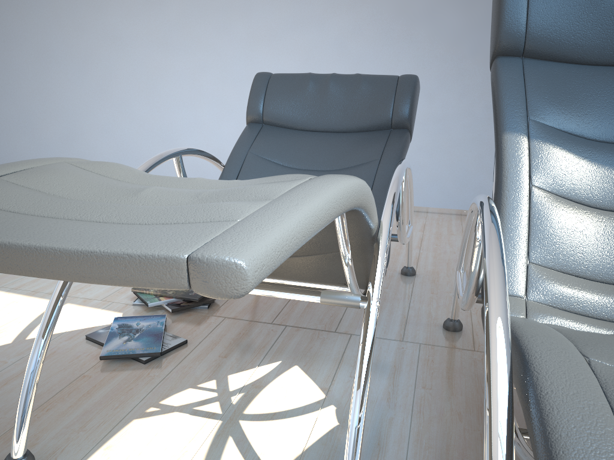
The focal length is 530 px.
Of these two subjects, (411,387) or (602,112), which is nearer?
(602,112)

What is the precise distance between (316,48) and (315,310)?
2503 millimetres

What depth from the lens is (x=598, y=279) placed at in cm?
125

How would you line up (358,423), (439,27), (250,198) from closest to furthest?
(250,198) → (358,423) → (439,27)

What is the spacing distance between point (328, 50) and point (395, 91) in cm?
195

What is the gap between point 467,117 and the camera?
12.7 feet

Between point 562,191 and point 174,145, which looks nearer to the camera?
point 562,191

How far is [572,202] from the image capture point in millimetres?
1320

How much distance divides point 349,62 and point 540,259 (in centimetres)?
303

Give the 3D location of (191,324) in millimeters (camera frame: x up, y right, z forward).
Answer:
(-359, -438, 2020)

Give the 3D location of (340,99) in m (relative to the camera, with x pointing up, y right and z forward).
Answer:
(0.56, 0.14, 2.27)

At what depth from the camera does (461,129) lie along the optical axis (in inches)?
153

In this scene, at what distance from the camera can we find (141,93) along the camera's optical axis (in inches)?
176

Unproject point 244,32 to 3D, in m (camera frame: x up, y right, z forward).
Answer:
(1.54, -0.48, 4.12)

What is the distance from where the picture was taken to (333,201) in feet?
2.76

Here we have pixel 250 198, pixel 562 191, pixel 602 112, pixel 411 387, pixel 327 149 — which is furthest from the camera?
pixel 327 149

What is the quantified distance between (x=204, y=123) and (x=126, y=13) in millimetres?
1090

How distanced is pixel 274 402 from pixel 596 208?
3.28 ft

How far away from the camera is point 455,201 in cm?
402

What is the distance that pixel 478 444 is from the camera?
136cm

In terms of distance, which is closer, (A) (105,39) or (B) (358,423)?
(B) (358,423)

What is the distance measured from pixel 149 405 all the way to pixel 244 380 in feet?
0.94

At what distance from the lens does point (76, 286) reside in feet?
7.79
